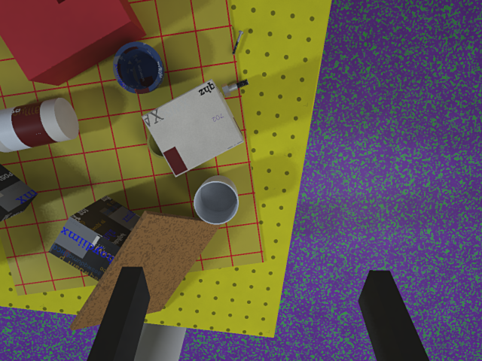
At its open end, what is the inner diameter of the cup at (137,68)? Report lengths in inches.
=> around 1.6 inches
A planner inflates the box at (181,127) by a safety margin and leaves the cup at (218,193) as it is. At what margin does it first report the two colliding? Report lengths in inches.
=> around 1.1 inches
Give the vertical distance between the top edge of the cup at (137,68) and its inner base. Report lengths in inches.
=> around 1.3 inches
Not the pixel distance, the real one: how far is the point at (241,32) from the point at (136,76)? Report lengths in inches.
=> around 4.9 inches
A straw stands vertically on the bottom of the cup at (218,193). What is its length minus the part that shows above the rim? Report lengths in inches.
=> around 1.6 inches
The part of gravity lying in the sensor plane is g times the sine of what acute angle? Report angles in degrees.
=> around 11°
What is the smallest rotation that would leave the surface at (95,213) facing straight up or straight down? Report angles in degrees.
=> around 90°
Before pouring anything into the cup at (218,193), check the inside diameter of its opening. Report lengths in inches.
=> around 1.8 inches
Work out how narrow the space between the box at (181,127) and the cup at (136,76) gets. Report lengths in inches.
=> around 1.3 inches
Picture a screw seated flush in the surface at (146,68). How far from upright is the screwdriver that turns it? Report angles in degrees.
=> around 0°
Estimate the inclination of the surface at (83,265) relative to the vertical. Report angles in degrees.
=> around 90°
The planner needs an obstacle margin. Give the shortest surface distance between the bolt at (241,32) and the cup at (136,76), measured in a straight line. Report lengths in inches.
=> around 2.9 inches
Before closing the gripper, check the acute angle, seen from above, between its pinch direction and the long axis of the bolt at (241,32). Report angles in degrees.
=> around 69°
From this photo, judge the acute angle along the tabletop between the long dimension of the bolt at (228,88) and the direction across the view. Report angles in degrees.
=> around 21°
